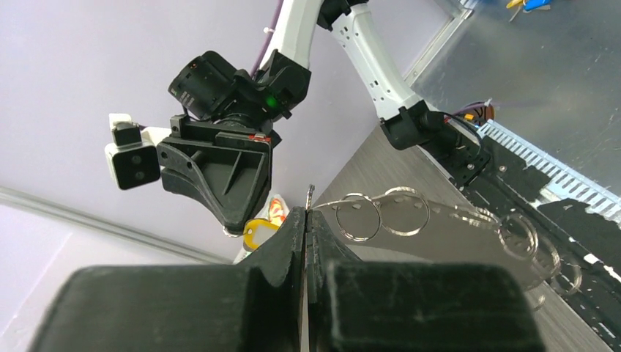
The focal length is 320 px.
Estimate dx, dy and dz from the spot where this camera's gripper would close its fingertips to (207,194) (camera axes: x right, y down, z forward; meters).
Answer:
(-0.079, -0.005, 0.101)

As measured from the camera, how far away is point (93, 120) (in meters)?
0.79

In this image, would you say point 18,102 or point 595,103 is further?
point 18,102

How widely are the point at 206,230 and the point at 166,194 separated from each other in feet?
0.60

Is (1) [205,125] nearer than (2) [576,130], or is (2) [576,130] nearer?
(1) [205,125]

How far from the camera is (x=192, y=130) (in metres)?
0.29

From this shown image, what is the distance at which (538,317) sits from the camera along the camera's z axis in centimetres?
39.3

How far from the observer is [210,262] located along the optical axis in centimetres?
107.4

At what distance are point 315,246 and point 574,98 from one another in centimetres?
55.3

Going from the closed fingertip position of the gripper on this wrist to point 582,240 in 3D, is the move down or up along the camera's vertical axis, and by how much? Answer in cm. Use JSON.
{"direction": "down", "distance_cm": 6.0}

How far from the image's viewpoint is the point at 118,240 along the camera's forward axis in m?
0.95

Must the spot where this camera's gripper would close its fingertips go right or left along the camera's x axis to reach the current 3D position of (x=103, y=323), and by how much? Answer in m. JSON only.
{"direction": "left", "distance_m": 0.018}

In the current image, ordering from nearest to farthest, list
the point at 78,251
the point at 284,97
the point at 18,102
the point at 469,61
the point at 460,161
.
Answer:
the point at 284,97, the point at 460,161, the point at 469,61, the point at 18,102, the point at 78,251

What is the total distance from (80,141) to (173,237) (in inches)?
15.47

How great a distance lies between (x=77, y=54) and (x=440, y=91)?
82.7 centimetres

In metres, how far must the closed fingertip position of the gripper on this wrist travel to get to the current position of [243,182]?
0.13

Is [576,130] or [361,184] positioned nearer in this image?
[576,130]

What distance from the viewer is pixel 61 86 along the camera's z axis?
73.6 centimetres

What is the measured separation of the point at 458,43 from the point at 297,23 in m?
0.48

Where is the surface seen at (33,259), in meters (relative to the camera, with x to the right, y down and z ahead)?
(-0.714, 0.211, 0.807)

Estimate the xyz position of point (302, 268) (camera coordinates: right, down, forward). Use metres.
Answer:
(-0.002, 0.028, 0.098)

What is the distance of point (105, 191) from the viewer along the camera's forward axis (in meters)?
0.90

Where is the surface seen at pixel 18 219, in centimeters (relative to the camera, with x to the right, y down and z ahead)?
(-76.6, 10.9, 82.2)

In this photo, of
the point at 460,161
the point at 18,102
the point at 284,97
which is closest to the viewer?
the point at 284,97

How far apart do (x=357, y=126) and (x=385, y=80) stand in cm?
37.8

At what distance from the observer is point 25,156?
0.81 metres

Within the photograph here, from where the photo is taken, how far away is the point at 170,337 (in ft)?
0.10
